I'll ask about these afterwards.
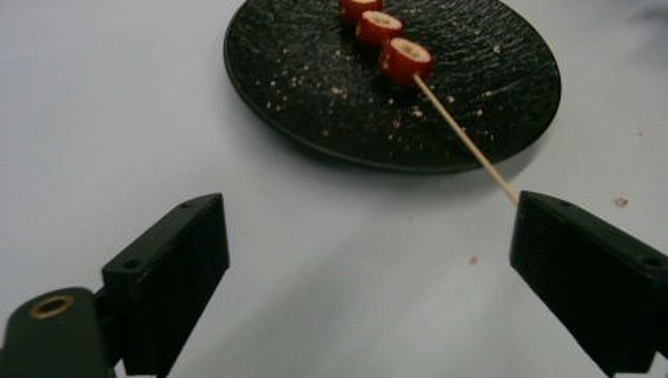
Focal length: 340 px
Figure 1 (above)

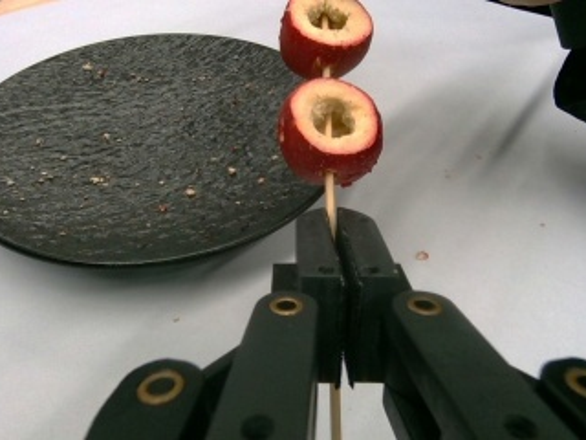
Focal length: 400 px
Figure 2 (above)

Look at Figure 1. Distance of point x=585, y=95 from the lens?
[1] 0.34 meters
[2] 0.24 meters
2
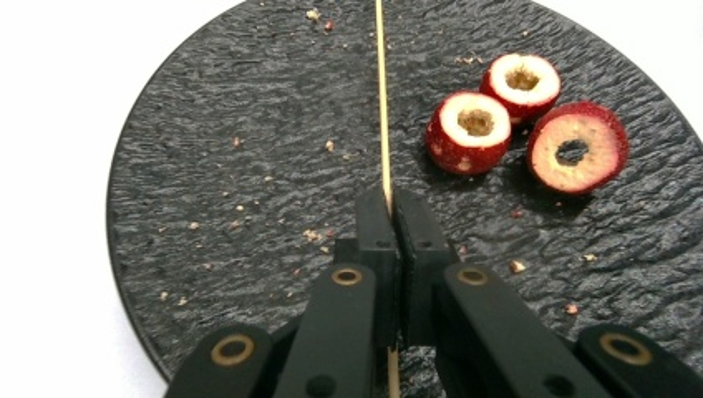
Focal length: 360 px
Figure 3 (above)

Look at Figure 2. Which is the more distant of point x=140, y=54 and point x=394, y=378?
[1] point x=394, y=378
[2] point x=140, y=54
2
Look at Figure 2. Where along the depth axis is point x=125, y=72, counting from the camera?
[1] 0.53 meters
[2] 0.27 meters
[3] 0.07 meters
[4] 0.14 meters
2
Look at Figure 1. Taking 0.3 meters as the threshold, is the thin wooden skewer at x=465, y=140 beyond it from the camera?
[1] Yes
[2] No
2
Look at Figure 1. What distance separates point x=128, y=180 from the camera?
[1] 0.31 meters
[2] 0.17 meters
2
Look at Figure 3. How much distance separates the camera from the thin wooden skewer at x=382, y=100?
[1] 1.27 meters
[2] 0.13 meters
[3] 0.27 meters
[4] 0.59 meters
2
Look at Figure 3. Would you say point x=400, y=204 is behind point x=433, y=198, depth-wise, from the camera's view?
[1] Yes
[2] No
2
